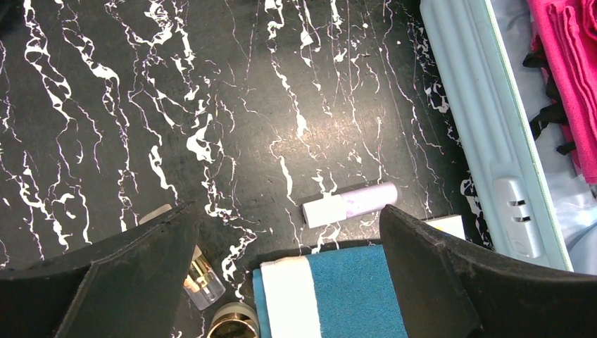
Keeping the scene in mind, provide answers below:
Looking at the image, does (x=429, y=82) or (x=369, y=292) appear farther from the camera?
(x=429, y=82)

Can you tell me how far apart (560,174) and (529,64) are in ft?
0.480

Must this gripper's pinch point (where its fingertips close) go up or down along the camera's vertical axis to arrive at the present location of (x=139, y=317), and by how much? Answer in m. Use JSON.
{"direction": "down", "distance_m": 0.027}

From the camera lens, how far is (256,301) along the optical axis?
1.094 ft

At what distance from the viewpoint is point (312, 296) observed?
1.087ft

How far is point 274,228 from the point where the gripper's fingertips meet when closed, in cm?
22.6

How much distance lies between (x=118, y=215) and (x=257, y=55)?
0.820 feet

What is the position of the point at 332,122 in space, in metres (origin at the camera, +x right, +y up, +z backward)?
(0.049, 0.062, -0.381)

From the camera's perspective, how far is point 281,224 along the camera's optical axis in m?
0.370

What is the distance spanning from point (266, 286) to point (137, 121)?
241 mm

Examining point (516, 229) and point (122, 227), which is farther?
point (122, 227)

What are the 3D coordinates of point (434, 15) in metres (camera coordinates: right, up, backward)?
(0.167, 0.183, -0.354)

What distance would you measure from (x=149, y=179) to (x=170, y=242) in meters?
0.270

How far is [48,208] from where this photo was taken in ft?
1.121

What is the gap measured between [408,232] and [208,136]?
0.972ft

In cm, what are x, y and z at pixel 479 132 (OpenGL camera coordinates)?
(21.0, 4.4, -34.0)

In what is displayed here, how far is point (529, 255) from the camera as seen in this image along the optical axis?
1.008ft

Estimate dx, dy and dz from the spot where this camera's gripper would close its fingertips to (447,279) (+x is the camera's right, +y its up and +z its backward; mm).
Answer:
(46, -12, 65)

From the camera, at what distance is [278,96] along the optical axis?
0.374 m

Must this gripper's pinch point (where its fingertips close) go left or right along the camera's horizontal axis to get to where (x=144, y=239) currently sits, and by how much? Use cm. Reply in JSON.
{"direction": "left", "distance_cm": 4.5}

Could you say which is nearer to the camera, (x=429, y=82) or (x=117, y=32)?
(x=117, y=32)

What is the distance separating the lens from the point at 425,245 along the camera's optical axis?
9.8 cm

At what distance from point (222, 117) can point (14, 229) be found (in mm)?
264

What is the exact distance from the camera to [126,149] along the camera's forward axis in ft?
1.158

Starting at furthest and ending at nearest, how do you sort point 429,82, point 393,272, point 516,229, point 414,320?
point 429,82 → point 516,229 → point 393,272 → point 414,320

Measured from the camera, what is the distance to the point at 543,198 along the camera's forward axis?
0.915ft

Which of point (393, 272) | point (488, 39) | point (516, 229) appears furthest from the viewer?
point (516, 229)
